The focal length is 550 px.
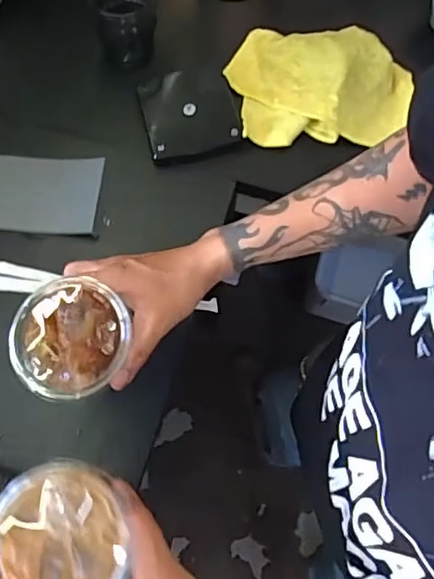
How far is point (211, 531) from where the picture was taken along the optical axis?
145.4 cm

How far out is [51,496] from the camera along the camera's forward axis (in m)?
0.380

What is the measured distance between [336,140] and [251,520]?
107.8 cm

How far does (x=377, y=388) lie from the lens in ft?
1.314

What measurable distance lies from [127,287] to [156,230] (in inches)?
8.46

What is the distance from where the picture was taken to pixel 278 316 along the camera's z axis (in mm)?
1491

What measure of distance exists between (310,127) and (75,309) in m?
0.402

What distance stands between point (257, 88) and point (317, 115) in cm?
8.9

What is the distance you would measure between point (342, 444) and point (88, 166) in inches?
16.53

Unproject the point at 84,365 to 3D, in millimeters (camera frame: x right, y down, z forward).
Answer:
(-111, 61, 456)

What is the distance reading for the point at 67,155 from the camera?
66.7 cm

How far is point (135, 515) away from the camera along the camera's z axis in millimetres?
395

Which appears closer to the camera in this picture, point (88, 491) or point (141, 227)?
point (88, 491)

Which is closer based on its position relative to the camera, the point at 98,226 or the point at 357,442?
the point at 357,442

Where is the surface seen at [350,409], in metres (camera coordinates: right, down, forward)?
(0.100, 0.089, 0.451)

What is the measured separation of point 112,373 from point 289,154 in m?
0.386

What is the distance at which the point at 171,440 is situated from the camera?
1497 mm

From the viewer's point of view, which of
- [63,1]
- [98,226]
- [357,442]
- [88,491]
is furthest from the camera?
[63,1]

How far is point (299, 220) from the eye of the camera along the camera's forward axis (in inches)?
18.73

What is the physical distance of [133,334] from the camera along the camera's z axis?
1.535ft

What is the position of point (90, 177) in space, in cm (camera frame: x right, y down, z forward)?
(-15.7, -14.1, 65.6)

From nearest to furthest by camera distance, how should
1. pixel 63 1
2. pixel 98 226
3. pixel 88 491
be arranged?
pixel 88 491 < pixel 98 226 < pixel 63 1
